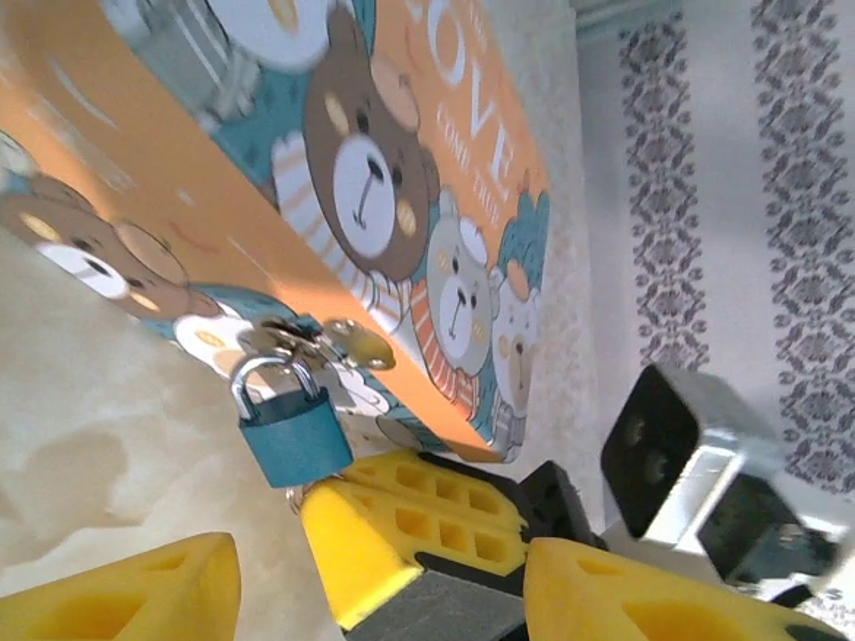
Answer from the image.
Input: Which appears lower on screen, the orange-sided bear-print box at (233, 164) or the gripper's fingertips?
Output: The gripper's fingertips are lower in the shot.
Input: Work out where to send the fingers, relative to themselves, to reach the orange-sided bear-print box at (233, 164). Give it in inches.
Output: 0.9 inches left, 2.3 inches up and 1.0 inches forward, gripper frame.
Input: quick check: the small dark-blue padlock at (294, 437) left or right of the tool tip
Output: The answer is left.
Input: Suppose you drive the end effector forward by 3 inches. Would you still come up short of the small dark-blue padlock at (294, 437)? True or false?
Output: False
